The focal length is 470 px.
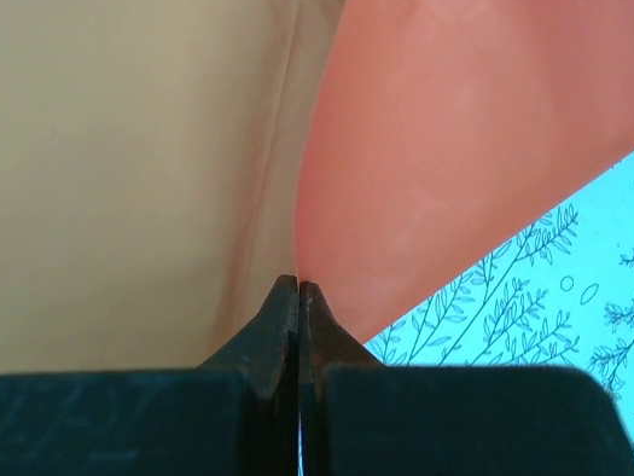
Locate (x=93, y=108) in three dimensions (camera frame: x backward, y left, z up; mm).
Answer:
(-149, 73, 42)

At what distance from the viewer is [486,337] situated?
18.3 cm

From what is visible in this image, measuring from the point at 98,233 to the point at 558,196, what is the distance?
0.174 m

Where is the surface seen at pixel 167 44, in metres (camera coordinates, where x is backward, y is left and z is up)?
(-0.157, 0.051, 0.066)

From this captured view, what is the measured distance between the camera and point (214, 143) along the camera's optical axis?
0.522ft

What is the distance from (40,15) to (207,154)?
0.227 ft

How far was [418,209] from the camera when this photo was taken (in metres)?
0.173

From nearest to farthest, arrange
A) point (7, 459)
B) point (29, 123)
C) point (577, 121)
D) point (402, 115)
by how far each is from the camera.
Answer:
1. point (7, 459)
2. point (29, 123)
3. point (402, 115)
4. point (577, 121)

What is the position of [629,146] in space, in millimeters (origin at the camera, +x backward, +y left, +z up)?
(-204, -132, 39)

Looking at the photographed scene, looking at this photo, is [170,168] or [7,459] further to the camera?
[170,168]

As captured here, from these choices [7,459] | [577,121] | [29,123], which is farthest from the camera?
[577,121]

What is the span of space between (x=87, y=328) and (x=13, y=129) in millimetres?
67

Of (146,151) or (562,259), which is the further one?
(562,259)

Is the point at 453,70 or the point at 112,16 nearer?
the point at 112,16

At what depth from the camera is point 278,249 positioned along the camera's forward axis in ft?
0.535

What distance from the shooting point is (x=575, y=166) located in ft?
0.639

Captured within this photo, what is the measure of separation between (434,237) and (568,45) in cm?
9.6

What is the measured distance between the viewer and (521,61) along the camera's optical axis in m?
0.184

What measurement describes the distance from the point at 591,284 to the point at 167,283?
16.7 centimetres

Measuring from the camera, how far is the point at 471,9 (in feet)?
0.586

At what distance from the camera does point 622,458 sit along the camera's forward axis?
3.1 centimetres

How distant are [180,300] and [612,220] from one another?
17.7cm

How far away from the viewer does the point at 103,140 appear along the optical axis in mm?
150
